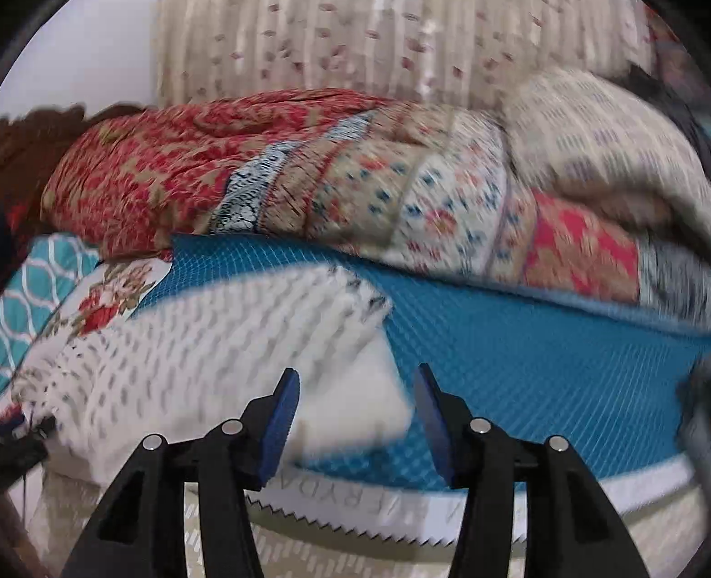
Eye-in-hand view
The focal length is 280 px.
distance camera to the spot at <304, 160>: 15.0 inches
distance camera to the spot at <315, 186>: 14.6 inches
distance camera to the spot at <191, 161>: 16.6 inches
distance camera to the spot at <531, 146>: 16.0 inches
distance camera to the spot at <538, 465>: 2.0 inches
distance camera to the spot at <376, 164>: 14.1 inches
